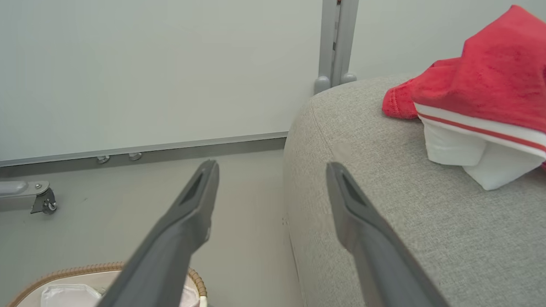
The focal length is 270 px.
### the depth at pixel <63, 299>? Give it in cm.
Along the camera's viewing axis, pixel <63, 299> is 39.2 cm out.

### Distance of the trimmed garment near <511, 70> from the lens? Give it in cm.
The estimated depth of the trimmed garment near <511, 70> from the camera is 18.4 cm.

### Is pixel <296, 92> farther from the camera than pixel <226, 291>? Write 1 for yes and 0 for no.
1

